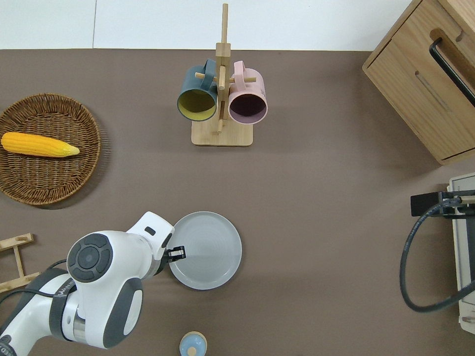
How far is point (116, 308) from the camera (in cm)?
50.9
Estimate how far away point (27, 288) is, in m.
0.530
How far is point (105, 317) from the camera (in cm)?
50.1
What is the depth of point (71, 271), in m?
0.488
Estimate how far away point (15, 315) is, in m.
0.503
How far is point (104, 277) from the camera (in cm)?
48.4
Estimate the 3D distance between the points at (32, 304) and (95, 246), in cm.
13.8
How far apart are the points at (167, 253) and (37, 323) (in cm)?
25.6
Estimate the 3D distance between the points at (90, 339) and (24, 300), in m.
0.120
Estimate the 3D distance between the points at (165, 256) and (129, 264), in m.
0.171
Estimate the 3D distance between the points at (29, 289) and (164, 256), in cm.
23.7
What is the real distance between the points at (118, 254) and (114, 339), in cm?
12.8
